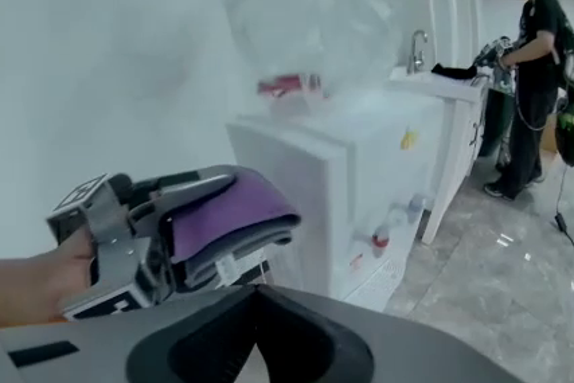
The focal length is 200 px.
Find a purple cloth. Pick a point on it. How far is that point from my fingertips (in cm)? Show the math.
Where the fingertips would meet: at (248, 278), depth ≈ 10.7 cm
Purple cloth: at (253, 200), depth ≈ 17.7 cm
Ahead = object depth - fingertip depth = 17.7 - 10.7 = 7.0 cm
Right of the fingertips ≈ 0.0 cm
Down from the fingertips ≈ -3.8 cm
Distance = √(ahead² + right² + down²) = √(7.0² + 0.0² + (-3.8)²) = 8.0 cm
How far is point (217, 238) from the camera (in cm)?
15.0
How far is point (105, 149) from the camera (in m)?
0.485
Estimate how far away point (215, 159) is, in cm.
65.9
